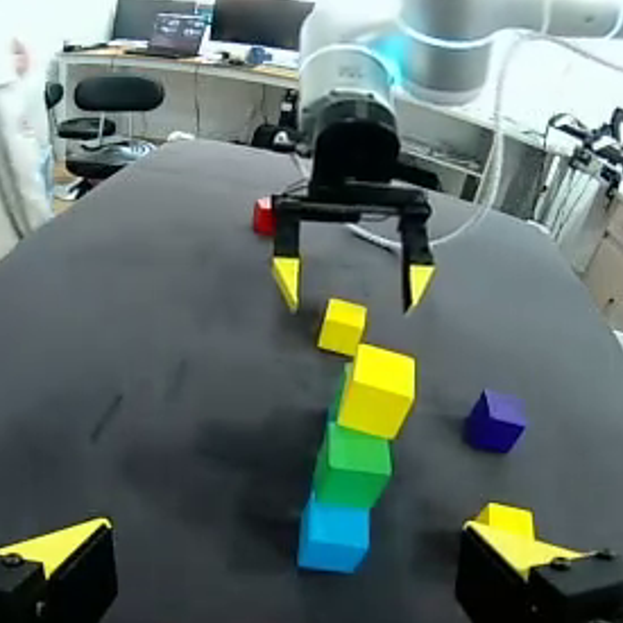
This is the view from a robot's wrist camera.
Measured against the purple cube at pixel (497, 422), does the green cube at pixel (356, 463) sit left or right in the frame?
Answer:
left
I need to know whether the yellow cube at pixel (377, 402) is narrow enough for fingers that open to 2.2 inches. Is it?
Answer:
Yep
The yellow cube at pixel (377, 402) stays put; if you carried the purple cube at pixel (497, 422) there, would you move it right or left across the image?
Answer:
left
Direction in the image for moving the purple cube at pixel (497, 422) to the blue cube at pixel (336, 531)? Answer up or down.
Answer:
down
Versus the blue cube at pixel (336, 531), is the purple cube at pixel (497, 422) further right or further left in the image?
Answer:
right
